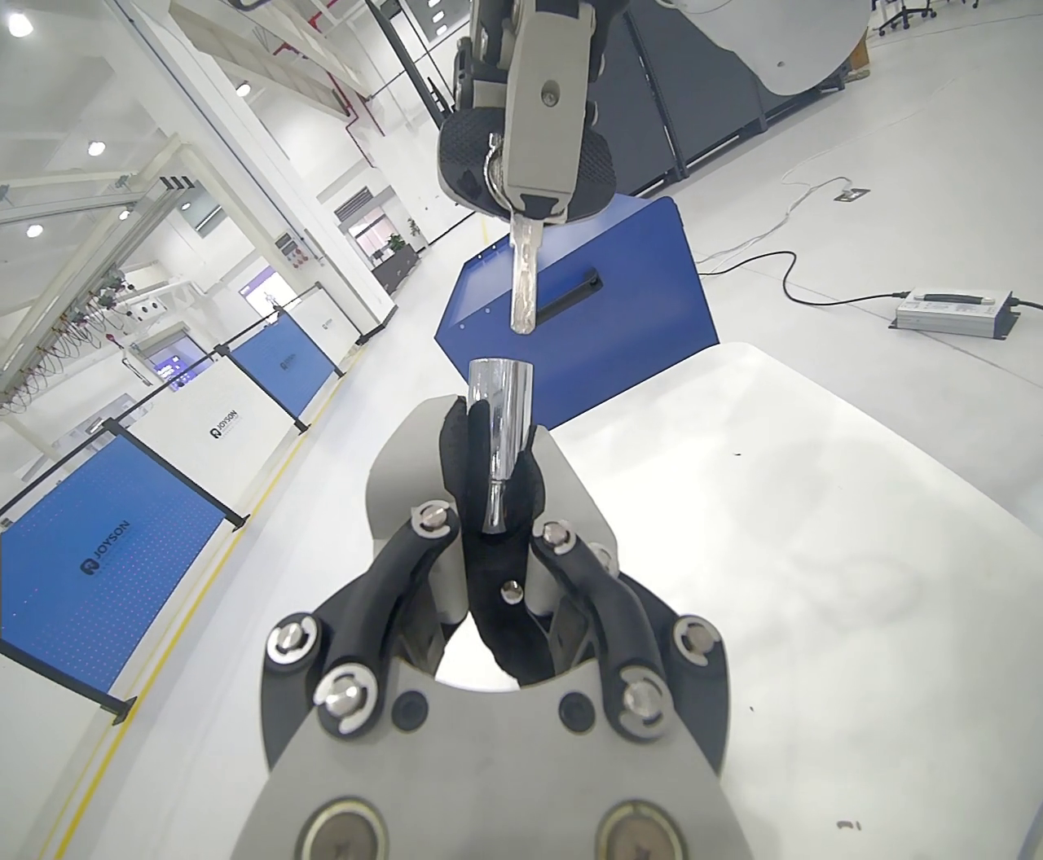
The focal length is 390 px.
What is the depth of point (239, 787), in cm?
117.1
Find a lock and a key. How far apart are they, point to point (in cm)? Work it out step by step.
Lock: at (497, 423), depth: about 10.9 cm
Key: at (523, 277), depth: about 12.7 cm
Offset across the image: about 5.0 cm
Depth offset = 12.7 - 10.9 = 1.8 cm
Distance = sqrt(offset across the image^2 + depth offset^2) = sqrt(5.0^2 + 1.8^2) = 5.3 cm
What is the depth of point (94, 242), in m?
4.332
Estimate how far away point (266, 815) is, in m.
0.048
